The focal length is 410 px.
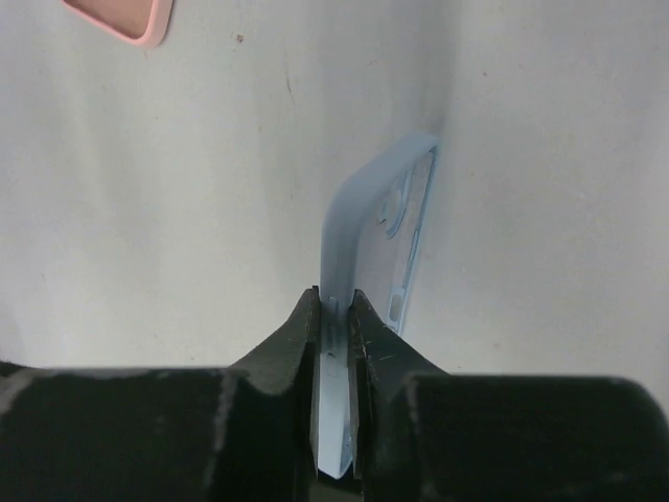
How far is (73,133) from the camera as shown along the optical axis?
0.276m

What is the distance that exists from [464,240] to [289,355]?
0.451 feet

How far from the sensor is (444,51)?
0.591 feet

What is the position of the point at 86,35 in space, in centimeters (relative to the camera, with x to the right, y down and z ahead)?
(-15.5, -13.4, 24.8)

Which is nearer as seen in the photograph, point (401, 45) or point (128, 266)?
point (401, 45)

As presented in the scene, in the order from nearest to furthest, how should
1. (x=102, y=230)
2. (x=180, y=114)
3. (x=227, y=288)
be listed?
1. (x=180, y=114)
2. (x=227, y=288)
3. (x=102, y=230)

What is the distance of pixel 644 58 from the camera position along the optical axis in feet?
0.511

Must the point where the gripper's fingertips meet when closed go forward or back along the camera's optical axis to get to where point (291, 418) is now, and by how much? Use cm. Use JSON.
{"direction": "back", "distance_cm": 9.0}

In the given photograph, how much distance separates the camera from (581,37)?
16.1 centimetres

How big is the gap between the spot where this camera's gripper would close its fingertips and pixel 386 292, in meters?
0.046

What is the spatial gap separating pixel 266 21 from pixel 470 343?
19.7cm

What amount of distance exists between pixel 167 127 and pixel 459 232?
18.2cm

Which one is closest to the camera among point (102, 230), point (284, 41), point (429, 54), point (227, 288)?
point (429, 54)

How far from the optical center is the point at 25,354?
38.3cm

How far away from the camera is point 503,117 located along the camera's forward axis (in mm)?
180

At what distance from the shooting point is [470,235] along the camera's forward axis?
20.0 centimetres

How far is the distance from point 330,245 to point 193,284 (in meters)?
0.185

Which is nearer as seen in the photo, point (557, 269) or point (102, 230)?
point (557, 269)

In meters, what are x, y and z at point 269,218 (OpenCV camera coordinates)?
(-0.041, -0.021, 0.240)

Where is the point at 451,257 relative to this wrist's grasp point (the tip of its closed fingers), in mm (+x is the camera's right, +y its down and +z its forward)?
(58, -15, 57)

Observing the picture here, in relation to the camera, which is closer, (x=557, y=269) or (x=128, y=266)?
(x=557, y=269)

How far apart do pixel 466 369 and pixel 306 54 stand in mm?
185

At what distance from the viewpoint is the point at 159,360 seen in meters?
0.315

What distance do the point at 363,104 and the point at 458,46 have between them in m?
0.049

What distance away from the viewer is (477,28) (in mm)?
173

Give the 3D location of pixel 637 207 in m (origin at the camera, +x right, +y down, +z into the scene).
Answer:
(0.126, -0.019, 0.171)

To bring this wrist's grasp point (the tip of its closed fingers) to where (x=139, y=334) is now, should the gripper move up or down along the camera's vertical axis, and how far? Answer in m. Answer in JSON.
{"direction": "down", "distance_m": 0.045}
